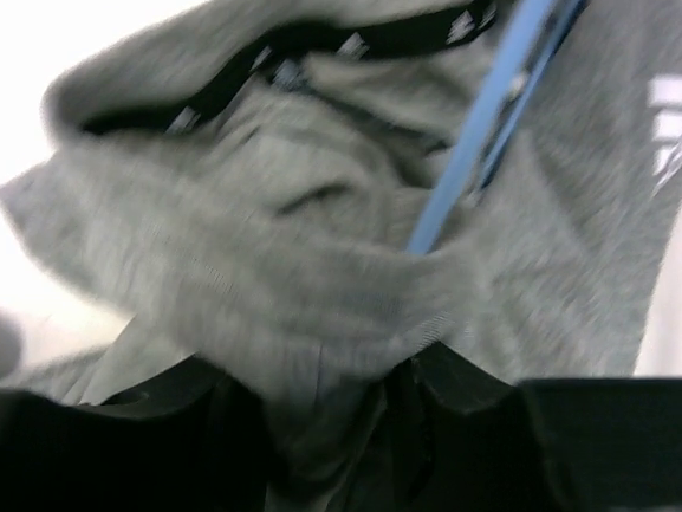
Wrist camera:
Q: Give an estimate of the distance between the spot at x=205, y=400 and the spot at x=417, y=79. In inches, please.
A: Around 4.8 in, point to point.
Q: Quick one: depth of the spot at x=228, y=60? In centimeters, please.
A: The spot at x=228, y=60 sits about 13.1 cm away.
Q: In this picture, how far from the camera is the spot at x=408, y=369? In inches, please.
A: About 3.5 in from the camera.
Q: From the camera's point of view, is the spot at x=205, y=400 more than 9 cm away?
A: no
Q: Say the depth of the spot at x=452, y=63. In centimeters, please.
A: It's about 15.1 cm away.
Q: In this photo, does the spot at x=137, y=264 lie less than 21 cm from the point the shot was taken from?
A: yes
